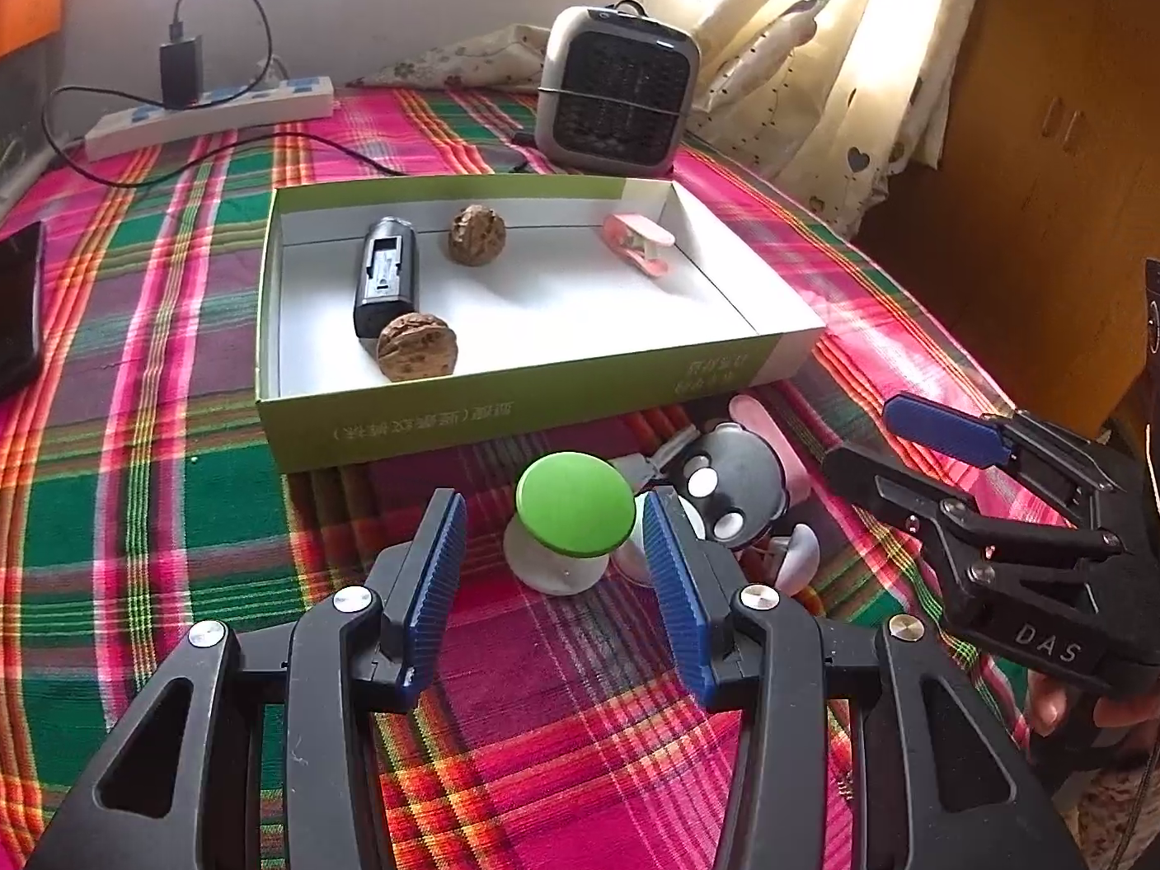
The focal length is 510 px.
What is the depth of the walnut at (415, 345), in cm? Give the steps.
True span: about 2.9 cm
Edges: (376, 350), (456, 340)
Apparent span = sqrt((456 - 376)^2 + (350 - 340)^2) = 81 px
Depth = focal length * true span / apparent span = 510 * 2.9 / 81 = 18.3 cm
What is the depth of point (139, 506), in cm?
12.4
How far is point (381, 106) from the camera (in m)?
0.436
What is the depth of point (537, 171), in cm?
36.7
